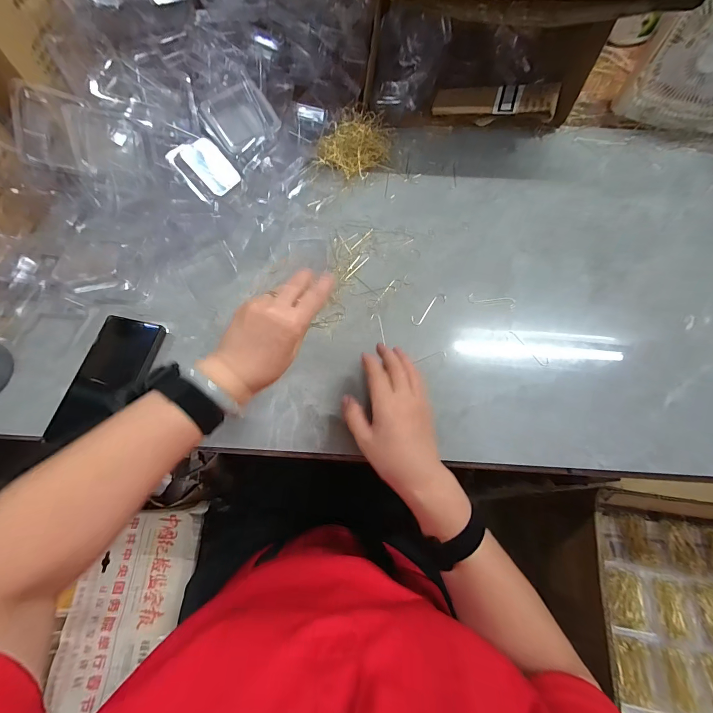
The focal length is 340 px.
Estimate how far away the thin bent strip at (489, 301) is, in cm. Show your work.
Opposite edges: (467, 298), (515, 303)
True size: about 6.5 cm
Apparent size = sqrt((515 - 467)^2 + (303 - 298)^2) = 48 px
Distance from the camera = focal length * true size / apparent size = 340 * 6.5 / 48 = 46.0 cm
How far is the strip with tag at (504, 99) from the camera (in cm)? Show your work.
Opposite edges: (435, 97), (557, 102)
True size: about 21.1 cm
Apparent size = sqrt((557 - 435)^2 + (102 - 97)^2) = 122 px
Distance from the camera = focal length * true size / apparent size = 340 * 21.1 / 122 = 58.8 cm
